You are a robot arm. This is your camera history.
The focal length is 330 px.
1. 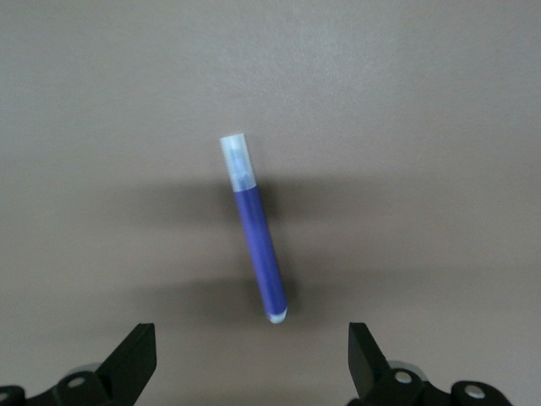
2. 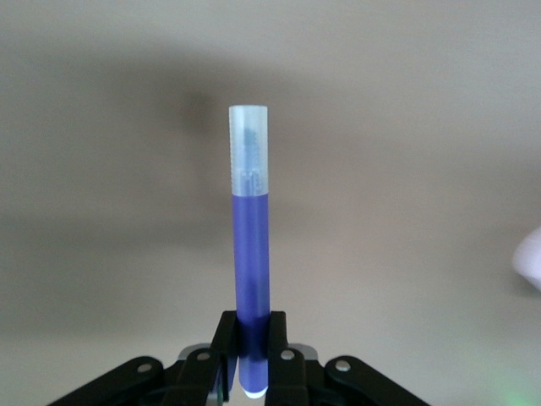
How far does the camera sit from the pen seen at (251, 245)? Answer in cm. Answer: 14 cm
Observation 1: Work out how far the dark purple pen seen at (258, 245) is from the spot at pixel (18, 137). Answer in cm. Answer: 17 cm
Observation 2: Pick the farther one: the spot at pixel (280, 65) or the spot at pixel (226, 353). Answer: The spot at pixel (280, 65)
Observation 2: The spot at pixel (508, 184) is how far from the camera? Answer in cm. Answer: 29 cm
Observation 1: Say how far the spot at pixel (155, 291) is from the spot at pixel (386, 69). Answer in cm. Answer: 21 cm
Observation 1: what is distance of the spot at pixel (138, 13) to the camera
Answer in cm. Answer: 19 cm
